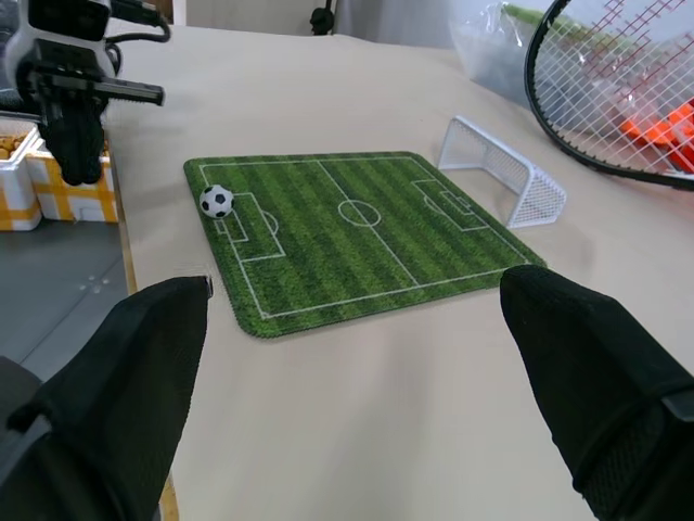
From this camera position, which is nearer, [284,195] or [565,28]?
[284,195]

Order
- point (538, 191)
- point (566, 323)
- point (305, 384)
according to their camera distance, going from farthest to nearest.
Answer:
point (538, 191) → point (305, 384) → point (566, 323)

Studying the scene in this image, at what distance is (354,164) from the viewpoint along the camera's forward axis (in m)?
0.40

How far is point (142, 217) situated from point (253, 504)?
0.20m

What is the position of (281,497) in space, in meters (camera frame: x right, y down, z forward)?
(-0.024, 0.093, 0.164)

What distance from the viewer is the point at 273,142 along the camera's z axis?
41.1 centimetres

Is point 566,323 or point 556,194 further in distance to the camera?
point 556,194

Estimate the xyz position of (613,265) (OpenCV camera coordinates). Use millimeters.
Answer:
(224, 5, 349)

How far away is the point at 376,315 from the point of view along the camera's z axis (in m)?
0.25

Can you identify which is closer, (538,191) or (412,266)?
(412,266)

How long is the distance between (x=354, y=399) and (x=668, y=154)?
57.2 cm

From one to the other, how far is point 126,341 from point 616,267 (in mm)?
383

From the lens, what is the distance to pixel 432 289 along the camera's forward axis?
0.28m

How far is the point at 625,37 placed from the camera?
0.54 meters

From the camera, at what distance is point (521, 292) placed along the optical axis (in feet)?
0.30

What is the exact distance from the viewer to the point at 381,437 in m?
0.19

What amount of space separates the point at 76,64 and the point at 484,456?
334 mm

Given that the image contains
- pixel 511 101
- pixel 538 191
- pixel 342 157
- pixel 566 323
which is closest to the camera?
pixel 566 323

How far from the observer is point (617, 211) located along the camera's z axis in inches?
17.24

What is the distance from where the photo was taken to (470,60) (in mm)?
759

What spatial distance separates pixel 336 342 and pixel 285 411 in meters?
0.05

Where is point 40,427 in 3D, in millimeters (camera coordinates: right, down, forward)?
(-40, 22, 55)

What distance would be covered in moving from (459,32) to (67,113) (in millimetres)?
704
